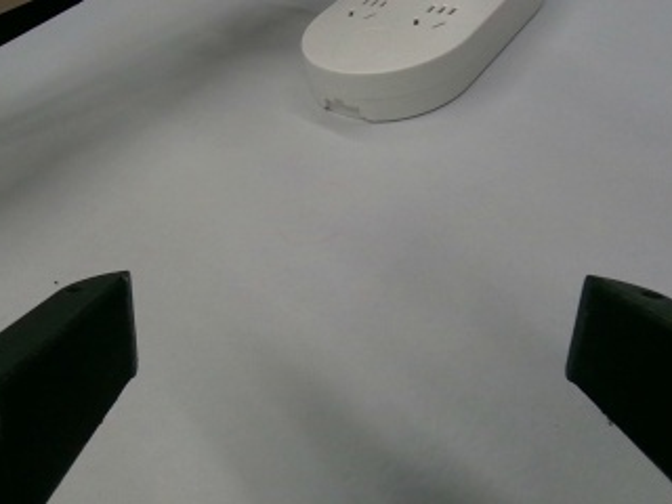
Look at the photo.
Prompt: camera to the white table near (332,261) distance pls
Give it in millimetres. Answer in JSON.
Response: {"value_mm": 201}

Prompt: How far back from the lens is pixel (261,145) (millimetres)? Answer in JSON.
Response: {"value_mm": 263}

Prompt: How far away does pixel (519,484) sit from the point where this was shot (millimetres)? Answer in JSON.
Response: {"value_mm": 138}

